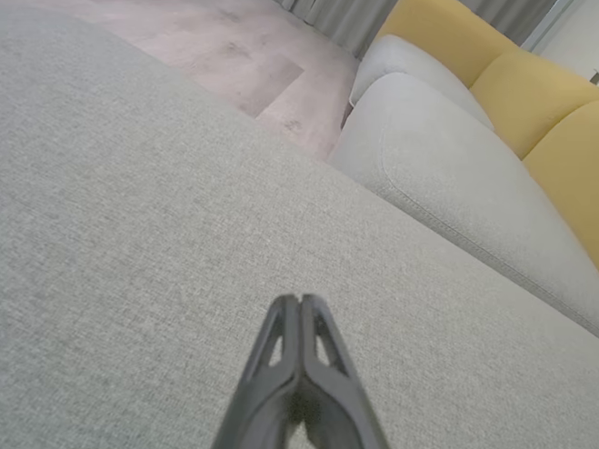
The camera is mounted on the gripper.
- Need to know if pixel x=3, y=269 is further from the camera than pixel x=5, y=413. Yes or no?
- Yes
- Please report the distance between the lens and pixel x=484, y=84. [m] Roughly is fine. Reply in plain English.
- Measured from the camera, pixel x=484, y=84 is 2.41 metres away.
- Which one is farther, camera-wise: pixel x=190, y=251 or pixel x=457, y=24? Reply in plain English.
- Comparing pixel x=190, y=251 with pixel x=457, y=24, the object at greater depth is pixel x=457, y=24.
